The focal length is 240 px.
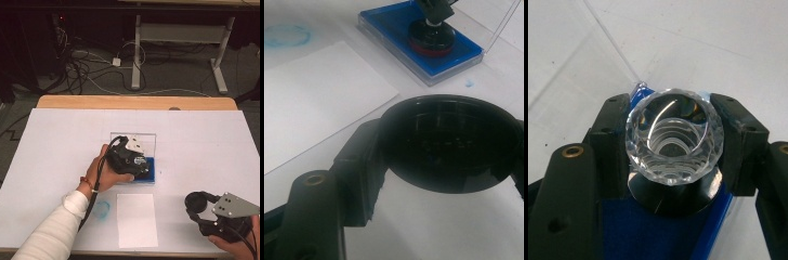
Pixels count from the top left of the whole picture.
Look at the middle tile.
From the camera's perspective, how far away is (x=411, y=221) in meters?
0.161

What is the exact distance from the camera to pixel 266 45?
0.267 meters

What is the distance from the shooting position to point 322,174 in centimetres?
7.4

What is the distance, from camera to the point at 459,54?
0.258 m

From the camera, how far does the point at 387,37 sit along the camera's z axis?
0.269 meters

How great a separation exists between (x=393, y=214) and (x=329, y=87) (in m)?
0.135

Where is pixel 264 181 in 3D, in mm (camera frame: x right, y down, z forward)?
(-88, 35, 175)

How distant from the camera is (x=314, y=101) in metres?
0.223

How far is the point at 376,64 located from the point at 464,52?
3.97 inches

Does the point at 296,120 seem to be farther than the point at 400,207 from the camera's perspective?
Yes

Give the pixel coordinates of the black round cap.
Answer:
[449,143]

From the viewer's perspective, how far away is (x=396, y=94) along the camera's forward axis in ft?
0.767

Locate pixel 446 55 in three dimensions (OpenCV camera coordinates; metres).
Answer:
(0.058, -0.082, 0.253)

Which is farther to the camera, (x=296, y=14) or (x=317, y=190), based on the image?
(x=296, y=14)

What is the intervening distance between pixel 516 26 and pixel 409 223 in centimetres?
33.8

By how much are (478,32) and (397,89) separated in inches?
6.59

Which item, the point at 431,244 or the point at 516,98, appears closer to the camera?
the point at 431,244

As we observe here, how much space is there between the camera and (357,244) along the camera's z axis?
15.2 centimetres
